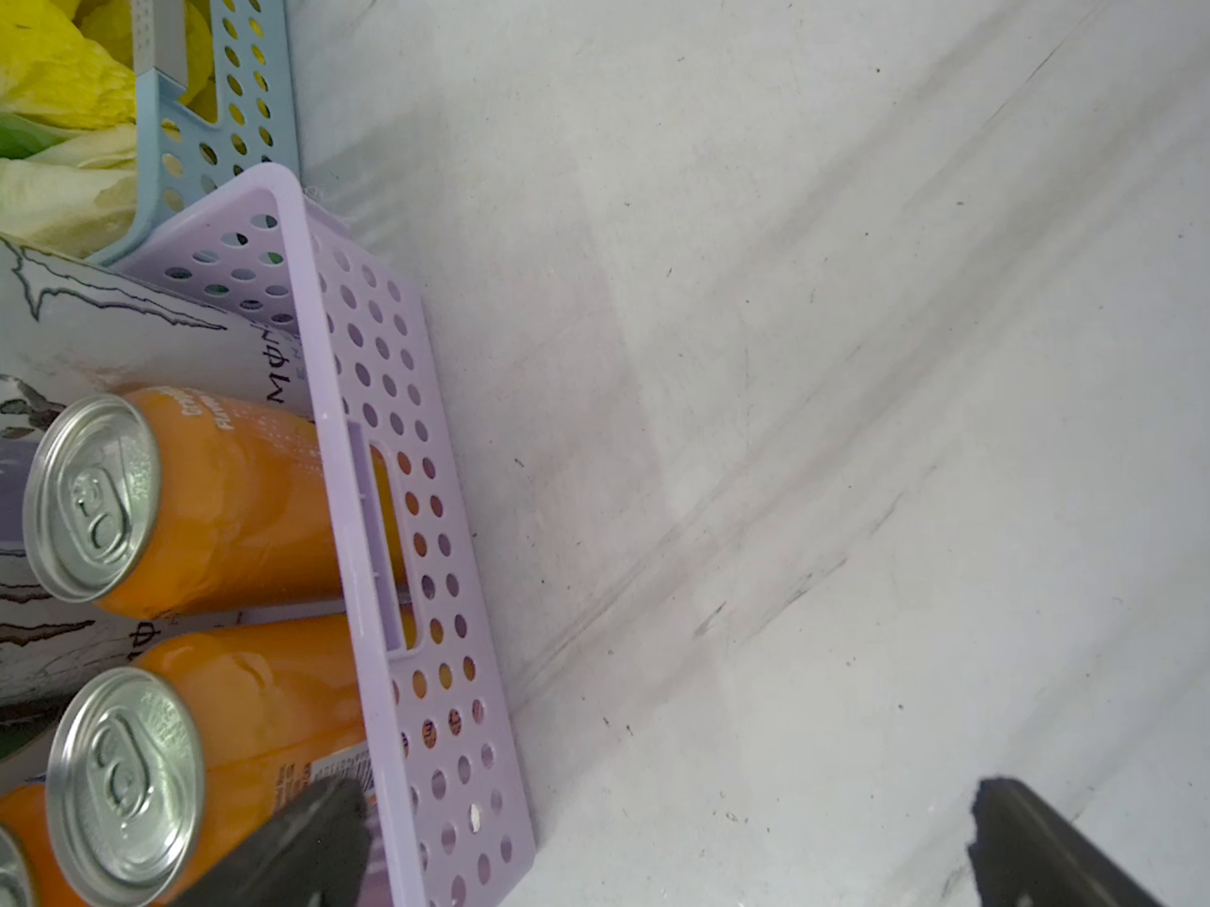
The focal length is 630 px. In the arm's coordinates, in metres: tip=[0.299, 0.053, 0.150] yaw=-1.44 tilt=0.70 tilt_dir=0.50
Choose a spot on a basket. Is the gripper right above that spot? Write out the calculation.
Basket: at (416, 572)
Going straight down, the gripper lands at: (787, 680)
Offset right in the picture ≈ -0.122 m
Offset up in the picture ≈ 0.033 m
Picture right, in the arm's axes = (cos(yaw), sin(yaw)) = (cos(-1.44), sin(-1.44)) = (0.130, -0.991)
Picture up, in the arm's axes = (-sin(yaw), cos(yaw)) = (0.991, 0.130)
Move = offset right × picture right + offset up × picture up = -0.122 × (0.130, -0.991) + 0.033 × (0.991, 0.130) = (0.017, 0.125) m
New position = tip + move = (0.299, 0.053) + (0.017, 0.125) = (0.316, 0.178) m
Length of the move = √(0.017² + 0.125²) = 0.126 m
Lined up (within 0.02 m)? 0.126 ≥ 0.02, so no
